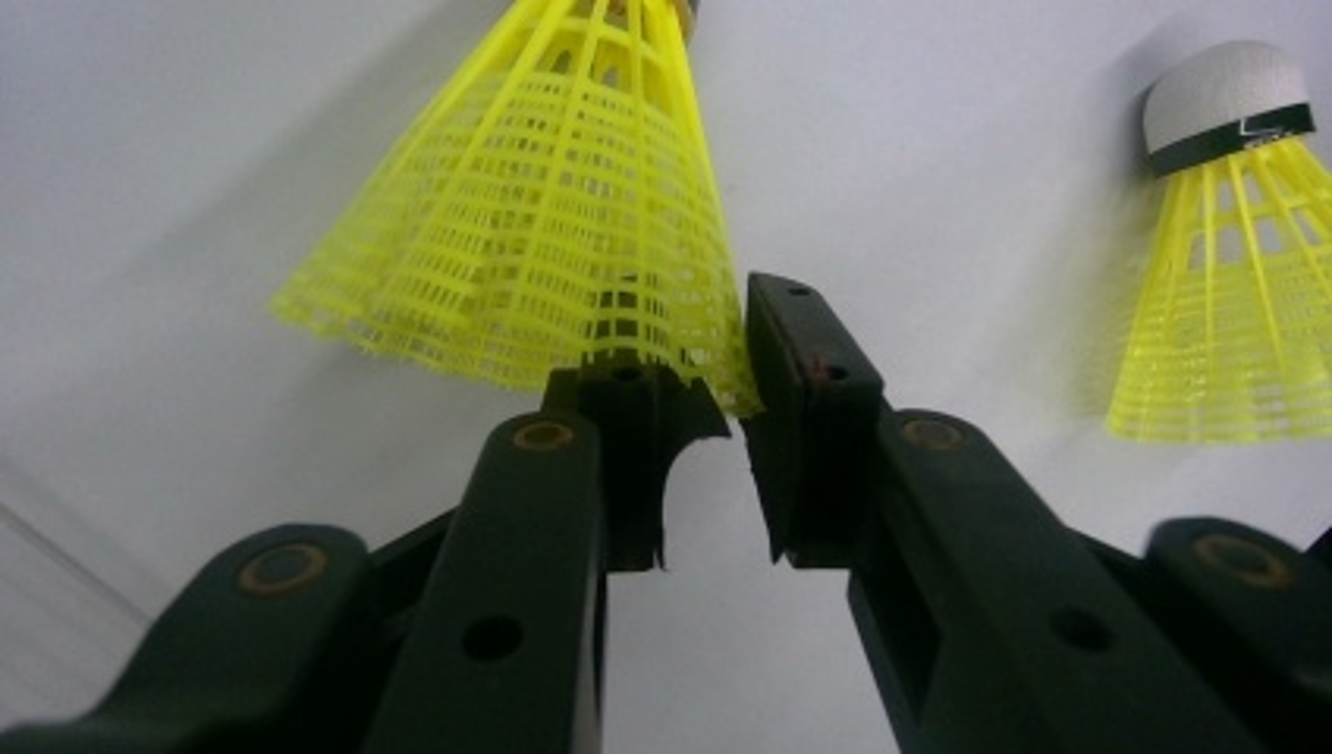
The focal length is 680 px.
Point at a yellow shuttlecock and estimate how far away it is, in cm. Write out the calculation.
Position in the image: (1226, 356)
Edges: (1220, 45), (1220, 441)
Size in the image = 441 - 45 = 396 px
Physical size: about 7.9 cm
Depth = focal length * physical size / size in the image = 680 * 7.9 / 396 = 13.6 cm
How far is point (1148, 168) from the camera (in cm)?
15.9
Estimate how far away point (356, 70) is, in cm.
10.4
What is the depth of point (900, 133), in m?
0.14
